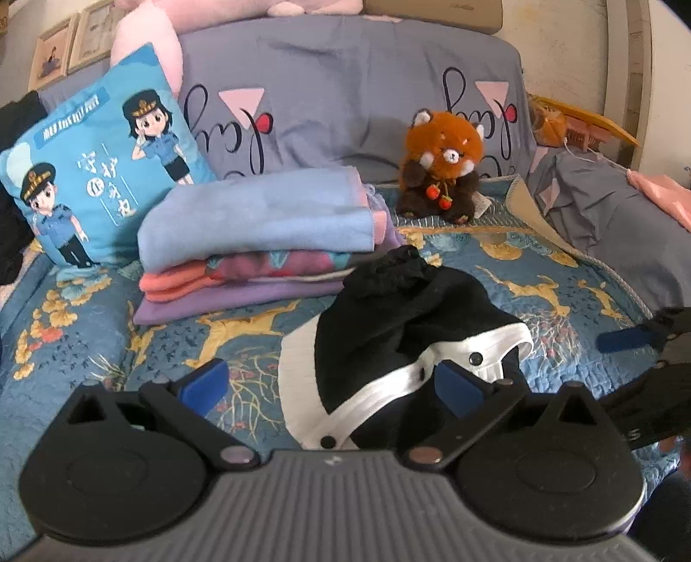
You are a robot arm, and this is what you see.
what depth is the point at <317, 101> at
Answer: 608 millimeters
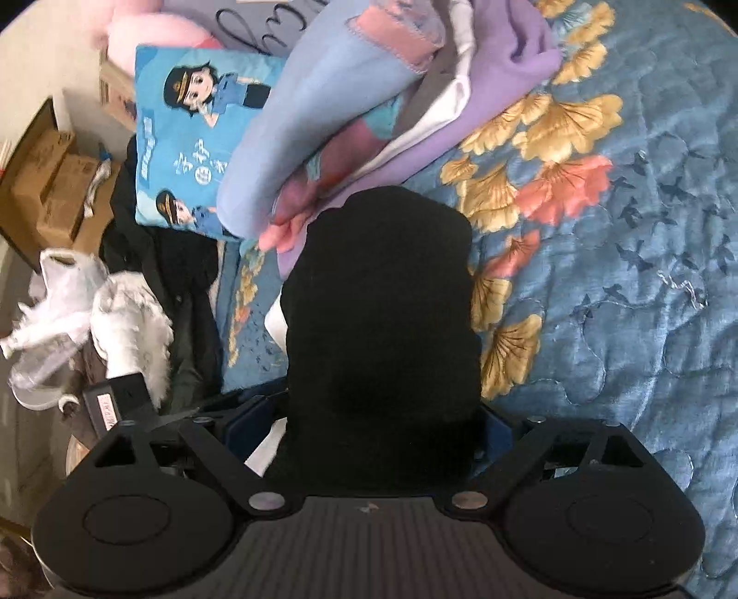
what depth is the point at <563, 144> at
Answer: 133 millimeters
